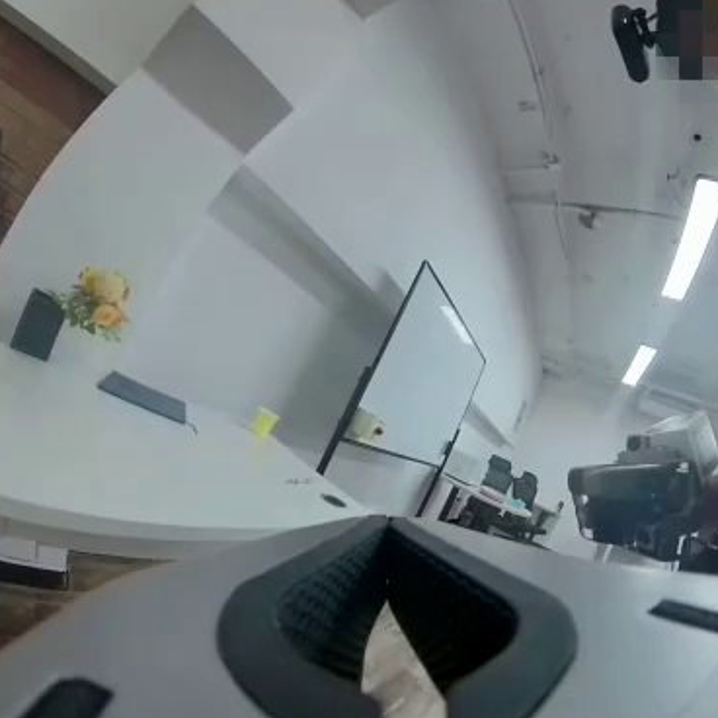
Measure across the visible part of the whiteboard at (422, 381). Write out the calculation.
Physical size ≈ 88.5 cm
Opposite edges: (392, 451), (455, 308)
Size in pixels = √((455 − 392)² + (451 − 308)²) = 156 px
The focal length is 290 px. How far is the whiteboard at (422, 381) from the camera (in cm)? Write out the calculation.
Depth = focal length × physical size / size in pixels = 290 × 88.5 / 156 = 164.5 cm
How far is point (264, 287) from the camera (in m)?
1.072
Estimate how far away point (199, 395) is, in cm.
99.0
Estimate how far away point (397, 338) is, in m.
1.306
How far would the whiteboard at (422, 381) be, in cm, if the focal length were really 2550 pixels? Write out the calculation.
Depth = focal length × physical size / size in pixels = 2550 × 88.5 / 156 = 1446.6 cm
